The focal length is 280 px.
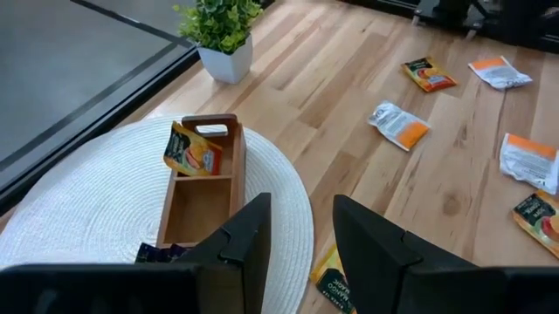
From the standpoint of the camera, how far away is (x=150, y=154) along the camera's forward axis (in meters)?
0.409

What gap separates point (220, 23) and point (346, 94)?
227mm

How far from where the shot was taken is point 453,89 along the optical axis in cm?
48.6

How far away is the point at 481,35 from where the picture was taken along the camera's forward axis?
588 mm

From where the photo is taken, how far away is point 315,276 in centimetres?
30.1

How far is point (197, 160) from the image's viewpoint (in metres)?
0.354

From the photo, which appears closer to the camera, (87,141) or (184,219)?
(184,219)

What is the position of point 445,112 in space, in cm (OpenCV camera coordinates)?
(26.0, -7.4, 44.6)

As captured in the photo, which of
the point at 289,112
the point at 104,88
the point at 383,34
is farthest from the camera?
the point at 104,88

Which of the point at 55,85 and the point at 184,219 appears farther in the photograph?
the point at 55,85

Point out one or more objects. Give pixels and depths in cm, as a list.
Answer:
- orange sachet (193,150): 35.5 cm

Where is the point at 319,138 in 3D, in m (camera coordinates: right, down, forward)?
(0.056, -0.031, 0.419)

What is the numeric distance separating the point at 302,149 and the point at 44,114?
235.9cm

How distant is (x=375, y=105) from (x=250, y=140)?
21.1 cm

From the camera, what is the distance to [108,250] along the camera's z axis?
327mm

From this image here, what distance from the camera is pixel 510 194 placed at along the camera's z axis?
0.355 m

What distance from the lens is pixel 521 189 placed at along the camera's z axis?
361 mm

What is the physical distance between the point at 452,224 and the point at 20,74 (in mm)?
3131
